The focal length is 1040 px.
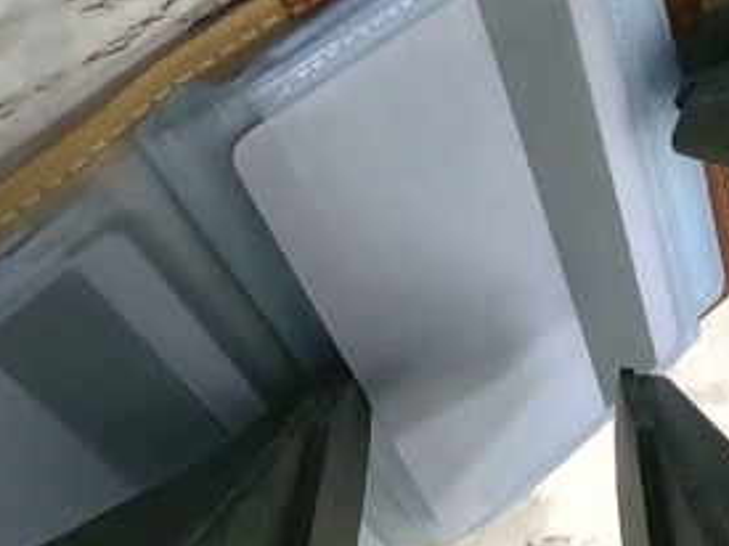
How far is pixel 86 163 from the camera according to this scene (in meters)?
0.119

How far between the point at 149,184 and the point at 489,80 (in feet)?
0.142

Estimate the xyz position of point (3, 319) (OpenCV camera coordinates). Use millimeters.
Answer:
(-38, 5, 118)

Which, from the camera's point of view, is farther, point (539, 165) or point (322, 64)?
point (539, 165)

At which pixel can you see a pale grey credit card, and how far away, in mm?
[436, 239], 139 mm

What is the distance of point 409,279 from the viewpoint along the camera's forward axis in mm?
140

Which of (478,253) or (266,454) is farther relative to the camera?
(478,253)

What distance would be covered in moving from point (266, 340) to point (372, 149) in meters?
0.029

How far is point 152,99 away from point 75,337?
0.028 metres

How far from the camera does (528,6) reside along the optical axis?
0.129 m

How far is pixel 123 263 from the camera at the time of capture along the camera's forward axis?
12.2cm

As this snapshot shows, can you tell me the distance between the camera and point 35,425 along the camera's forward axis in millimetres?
126

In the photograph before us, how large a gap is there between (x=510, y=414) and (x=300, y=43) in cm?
7.1

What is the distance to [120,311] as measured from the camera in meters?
0.124

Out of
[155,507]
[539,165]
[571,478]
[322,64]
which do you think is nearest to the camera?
[155,507]

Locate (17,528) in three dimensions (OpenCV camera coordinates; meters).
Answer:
(-0.040, 0.030, 0.131)

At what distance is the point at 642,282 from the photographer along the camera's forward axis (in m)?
0.164

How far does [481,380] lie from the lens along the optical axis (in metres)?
0.156
